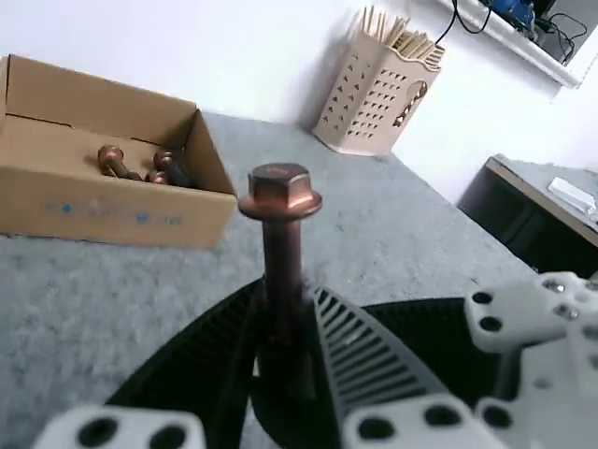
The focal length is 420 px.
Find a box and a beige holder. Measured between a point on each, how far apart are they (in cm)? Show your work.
Box: pixel (59, 112), depth ~ 35.5 cm
Beige holder: pixel (380, 86), depth ~ 56.8 cm
Offset in the image plane ~ 32.4 cm
Depth offset = 56.8 - 35.5 = 21.3 cm
Distance = sqrt(offset in the image plane**2 + depth offset**2) = sqrt(32.4**2 + 21.3**2) = 38.8 cm
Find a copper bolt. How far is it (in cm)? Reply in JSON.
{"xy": [281, 198], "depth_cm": 10.0}
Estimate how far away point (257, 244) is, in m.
0.351
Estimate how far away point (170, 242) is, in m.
0.298
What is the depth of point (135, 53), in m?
0.433
